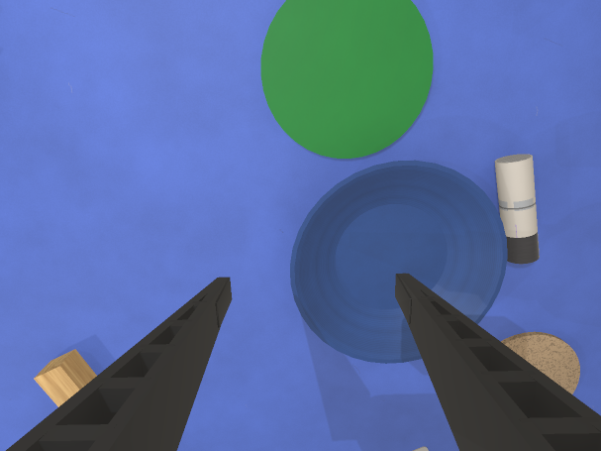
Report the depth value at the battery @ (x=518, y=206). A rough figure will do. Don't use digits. Twenty-three centimetres.
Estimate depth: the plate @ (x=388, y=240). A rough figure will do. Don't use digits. Twenty-five centimetres.
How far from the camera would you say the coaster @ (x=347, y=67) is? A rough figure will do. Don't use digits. Twenty-two centimetres.
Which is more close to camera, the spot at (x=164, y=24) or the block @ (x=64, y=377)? The spot at (x=164, y=24).
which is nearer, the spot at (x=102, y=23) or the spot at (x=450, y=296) The spot at (x=102, y=23).
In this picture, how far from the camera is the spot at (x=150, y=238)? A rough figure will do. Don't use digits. Twenty-five centimetres.
